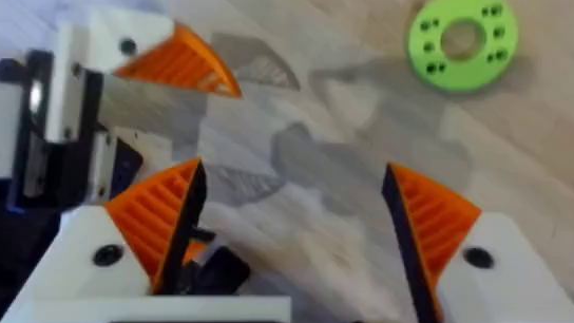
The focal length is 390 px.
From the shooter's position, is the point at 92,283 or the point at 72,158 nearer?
the point at 92,283

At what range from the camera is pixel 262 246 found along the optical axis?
17.09 inches

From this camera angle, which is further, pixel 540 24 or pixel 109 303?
pixel 540 24

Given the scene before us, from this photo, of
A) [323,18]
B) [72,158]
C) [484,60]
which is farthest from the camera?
[323,18]

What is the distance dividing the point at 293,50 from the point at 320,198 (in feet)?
0.51

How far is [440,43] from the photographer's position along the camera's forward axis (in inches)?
13.84

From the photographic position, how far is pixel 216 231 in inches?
17.28

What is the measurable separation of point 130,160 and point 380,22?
0.30m

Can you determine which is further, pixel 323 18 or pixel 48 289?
pixel 323 18

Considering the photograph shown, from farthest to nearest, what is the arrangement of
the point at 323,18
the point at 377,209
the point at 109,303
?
the point at 377,209 > the point at 323,18 > the point at 109,303

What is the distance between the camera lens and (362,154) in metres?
0.39

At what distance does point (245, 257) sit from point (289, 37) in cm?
24.4

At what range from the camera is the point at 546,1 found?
0.33 metres

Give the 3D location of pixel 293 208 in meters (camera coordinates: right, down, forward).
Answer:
(0.007, 0.050, 0.417)

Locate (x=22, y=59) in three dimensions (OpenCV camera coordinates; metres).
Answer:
(-0.301, -0.116, 0.434)

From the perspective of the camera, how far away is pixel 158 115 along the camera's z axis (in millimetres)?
420

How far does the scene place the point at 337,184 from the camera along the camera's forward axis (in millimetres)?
403

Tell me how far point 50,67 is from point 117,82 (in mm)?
211

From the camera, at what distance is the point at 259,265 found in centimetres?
44.0

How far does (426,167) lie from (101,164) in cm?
29.0

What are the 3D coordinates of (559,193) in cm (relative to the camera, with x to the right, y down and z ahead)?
(25.8, 3.0, 36.6)

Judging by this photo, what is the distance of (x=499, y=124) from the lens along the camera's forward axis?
0.36 m

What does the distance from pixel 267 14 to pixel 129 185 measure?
9.67 inches
